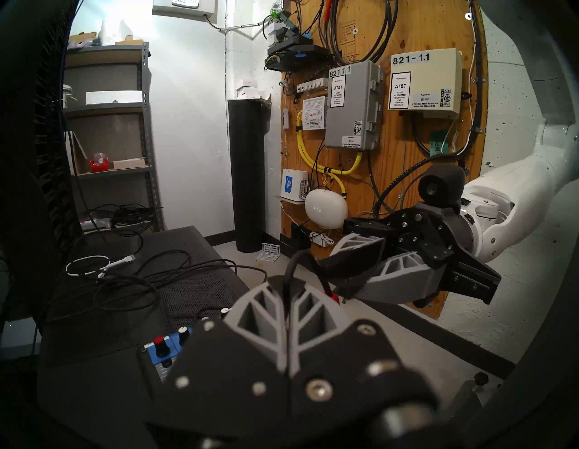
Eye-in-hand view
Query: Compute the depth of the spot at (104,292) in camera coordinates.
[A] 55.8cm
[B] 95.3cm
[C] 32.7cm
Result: C
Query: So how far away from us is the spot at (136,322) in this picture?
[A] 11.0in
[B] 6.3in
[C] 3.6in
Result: A
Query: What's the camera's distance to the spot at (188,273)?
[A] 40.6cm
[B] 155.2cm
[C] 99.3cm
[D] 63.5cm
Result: A
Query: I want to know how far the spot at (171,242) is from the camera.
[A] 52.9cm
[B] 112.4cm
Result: A
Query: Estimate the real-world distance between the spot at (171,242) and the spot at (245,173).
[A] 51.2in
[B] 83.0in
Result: A
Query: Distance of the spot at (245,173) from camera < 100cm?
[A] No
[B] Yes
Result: A
